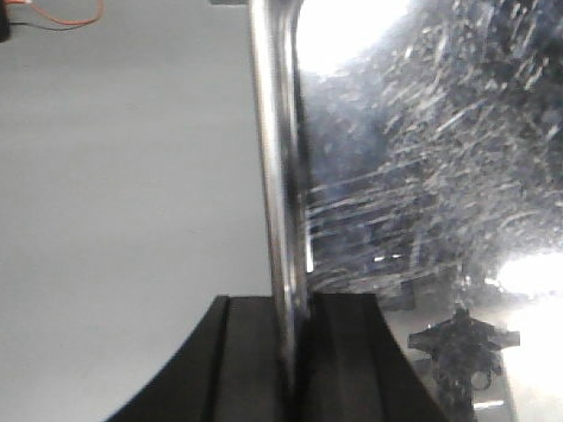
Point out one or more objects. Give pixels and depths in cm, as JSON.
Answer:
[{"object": "floor", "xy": [73, 201], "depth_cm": 157.5}]

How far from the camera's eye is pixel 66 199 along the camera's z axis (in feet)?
5.185

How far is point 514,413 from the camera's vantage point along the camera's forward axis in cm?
17.1

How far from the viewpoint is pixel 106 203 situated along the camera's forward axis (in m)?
1.576

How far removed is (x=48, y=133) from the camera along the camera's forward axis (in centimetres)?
167.8

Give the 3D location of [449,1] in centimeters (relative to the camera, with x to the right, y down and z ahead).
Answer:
(4.8, -6.0, 16.5)

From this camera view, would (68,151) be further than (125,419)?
Yes

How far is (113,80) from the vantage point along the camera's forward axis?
1.802 m

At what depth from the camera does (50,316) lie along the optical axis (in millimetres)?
1394

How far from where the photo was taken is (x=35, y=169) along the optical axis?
5.334 ft

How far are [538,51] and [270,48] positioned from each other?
8.7 centimetres

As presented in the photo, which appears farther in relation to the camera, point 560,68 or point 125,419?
point 560,68

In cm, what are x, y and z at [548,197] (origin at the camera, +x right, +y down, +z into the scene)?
(7.9, -0.4, 17.5)

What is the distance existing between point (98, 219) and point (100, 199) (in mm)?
75

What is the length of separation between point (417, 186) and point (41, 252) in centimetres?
148.6

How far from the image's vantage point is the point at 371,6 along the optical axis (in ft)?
0.527

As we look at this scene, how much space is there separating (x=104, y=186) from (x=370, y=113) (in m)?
1.541

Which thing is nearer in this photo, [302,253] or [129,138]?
[302,253]
